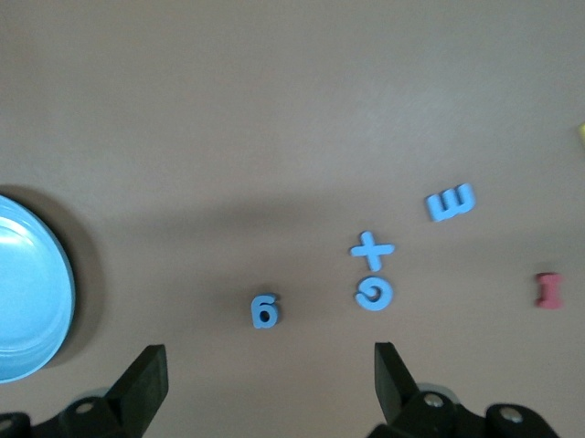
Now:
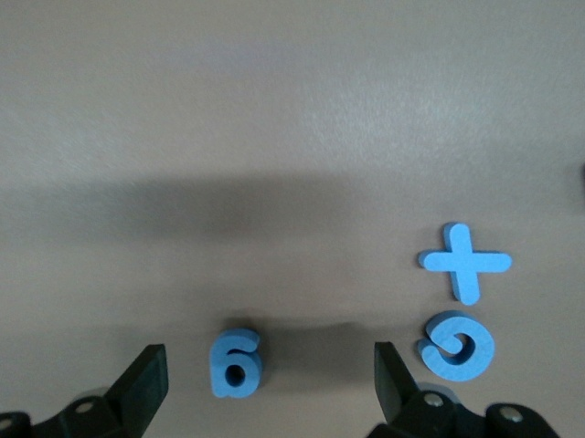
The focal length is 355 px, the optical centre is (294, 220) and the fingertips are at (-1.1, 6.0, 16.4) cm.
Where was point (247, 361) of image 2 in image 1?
[270, 308]
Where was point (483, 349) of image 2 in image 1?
[385, 293]
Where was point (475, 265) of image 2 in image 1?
[376, 251]
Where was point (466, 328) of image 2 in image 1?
[376, 283]
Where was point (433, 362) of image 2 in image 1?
[362, 302]
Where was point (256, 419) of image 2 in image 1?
[277, 339]
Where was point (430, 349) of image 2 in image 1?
[359, 295]
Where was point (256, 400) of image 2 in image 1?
[276, 328]
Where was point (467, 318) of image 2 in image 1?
[376, 278]
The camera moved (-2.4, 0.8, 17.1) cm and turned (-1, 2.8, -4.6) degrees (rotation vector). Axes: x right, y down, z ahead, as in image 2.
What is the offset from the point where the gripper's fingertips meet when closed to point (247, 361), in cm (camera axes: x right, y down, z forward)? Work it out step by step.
Match in image 1: (270, 308)
Lens distortion: small
With the camera's turn undone = (270, 308) rotated by (1, -2.8, 4.6) degrees = (246, 299)
Parallax in y = 299 - 361 = -62 px
Pixels from centre = 299 - 220 = 79 px
Depth = (focal length * move down - pixels from centre * move ahead) / parallax = (355 * 0.8 - 79 * 17.1) / (-62) = (284 - 1350.9) / (-62) = -1066.9 / (-62) = 17.2 cm
Right of the camera = (x - centre x) * depth / focal length = (247 - 294) * 17.2 / 355 = -2.3 cm
Down from the camera = (y - centre y) * depth / focal length = (361 - 220) * 17.2 / 355 = 6.8 cm
Offset = (right, down, depth) - fingertips = (-2.3, 6.8, 17.2) - (-1.1, 6.0, 16.4) = (-1.2, 0.8, 0.8) cm
Between the fingers? maybe
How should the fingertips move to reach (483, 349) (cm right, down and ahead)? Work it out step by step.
Match in image 1: (385, 293)
Lens distortion: small
With the camera's turn undone = (385, 293) rotated by (1, -2.8, 4.6) degrees = (361, 292)
Parallax in x = 361 - 483 = -122 px
Pixels from centre = 361 - 294 = 67 px
Depth = (focal length * move right - pixels from centre * move ahead) / parallax = (355 * (-2.4) - 67 * 17.1) / (-122) = (-852 - 1145.7) / (-122) = -1997.7 / (-122) = 16.4 cm
Right of the camera: about 8.8 cm
Down from the camera: about 6.1 cm
Offset = (right, down, depth) - fingertips = (8.8, 6.1, 16.4) - (-1.1, 6.0, 16.4) = (9.9, 0.1, 0.0) cm
Between the fingers? no
